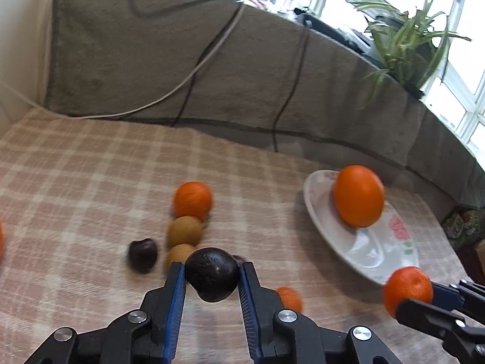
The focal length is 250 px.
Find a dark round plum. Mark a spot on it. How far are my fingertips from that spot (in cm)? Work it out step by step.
Where the fingertips would meet: at (212, 270), depth ≈ 13.1 cm
Dark round plum: at (211, 269), depth ≈ 11.1 cm
Forward = object depth − fingertip depth = 11.1 − 13.1 = -2.0 cm
Right of the fingertips ≈ 0.0 cm
Down from the fingertips ≈ -0.6 cm
Distance = √(forward² + right² + down²) = √((-2.0)² + 0.0² + (-0.6)²) = 2.1 cm
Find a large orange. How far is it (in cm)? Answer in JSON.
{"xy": [359, 193], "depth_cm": 24.5}
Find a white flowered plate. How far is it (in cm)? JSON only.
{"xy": [379, 249], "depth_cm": 25.9}
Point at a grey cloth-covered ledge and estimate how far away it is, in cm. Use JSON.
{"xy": [123, 45], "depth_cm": 26.0}
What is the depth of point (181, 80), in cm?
30.5
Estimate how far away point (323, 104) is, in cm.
33.8
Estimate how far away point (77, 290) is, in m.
0.146
